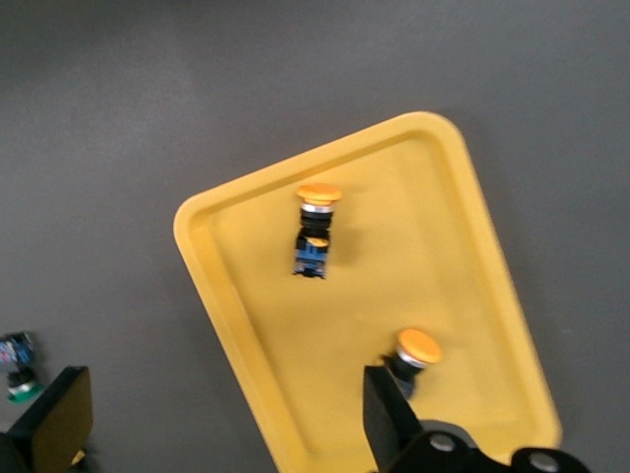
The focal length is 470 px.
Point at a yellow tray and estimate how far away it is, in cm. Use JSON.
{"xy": [415, 255], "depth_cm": 41.9}
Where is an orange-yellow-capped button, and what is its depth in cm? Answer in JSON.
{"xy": [415, 342], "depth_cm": 41.7}
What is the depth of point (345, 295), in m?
0.447
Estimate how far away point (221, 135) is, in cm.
44.0
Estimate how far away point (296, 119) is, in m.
0.418
